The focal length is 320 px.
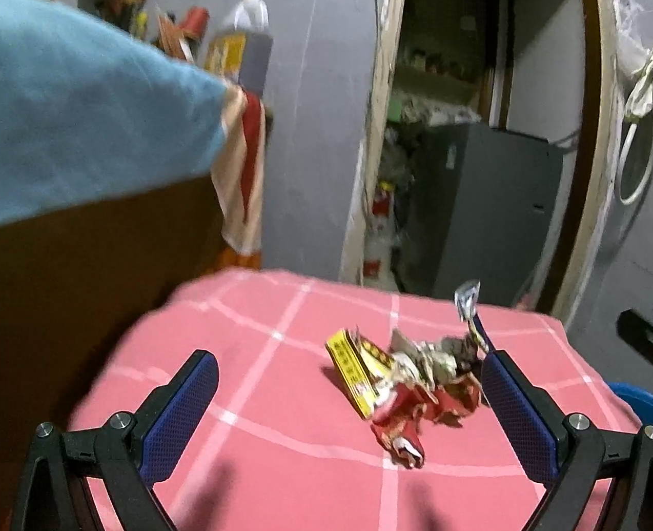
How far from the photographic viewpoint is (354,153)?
666 mm

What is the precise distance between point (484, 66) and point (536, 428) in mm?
2203

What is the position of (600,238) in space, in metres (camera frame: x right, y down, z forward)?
(0.821, -0.079, 0.677)

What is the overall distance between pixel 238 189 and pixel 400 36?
181.0cm

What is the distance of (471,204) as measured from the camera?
1.030 meters

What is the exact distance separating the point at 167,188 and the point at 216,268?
213 millimetres

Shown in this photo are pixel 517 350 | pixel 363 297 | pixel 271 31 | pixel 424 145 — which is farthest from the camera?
pixel 424 145

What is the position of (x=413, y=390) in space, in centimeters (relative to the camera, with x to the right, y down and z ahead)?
(5.5, 8.0, 18.4)

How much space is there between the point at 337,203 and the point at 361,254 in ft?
0.454

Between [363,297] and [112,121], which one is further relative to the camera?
[363,297]

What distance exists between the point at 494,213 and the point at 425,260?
0.355m

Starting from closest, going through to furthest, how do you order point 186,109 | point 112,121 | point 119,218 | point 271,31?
point 112,121 < point 119,218 < point 186,109 < point 271,31

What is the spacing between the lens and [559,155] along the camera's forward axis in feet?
3.164

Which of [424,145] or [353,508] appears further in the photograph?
[424,145]

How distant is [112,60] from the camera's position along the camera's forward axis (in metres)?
0.130

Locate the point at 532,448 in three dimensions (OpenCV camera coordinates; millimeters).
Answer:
(55, 50, 61)

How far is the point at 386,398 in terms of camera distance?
217 millimetres

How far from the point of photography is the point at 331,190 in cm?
69.6

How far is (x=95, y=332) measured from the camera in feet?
0.622

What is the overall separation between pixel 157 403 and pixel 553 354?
362 mm

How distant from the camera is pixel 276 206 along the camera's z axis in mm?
708

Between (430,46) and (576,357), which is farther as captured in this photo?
(430,46)

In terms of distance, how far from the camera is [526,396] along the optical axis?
7.3 cm
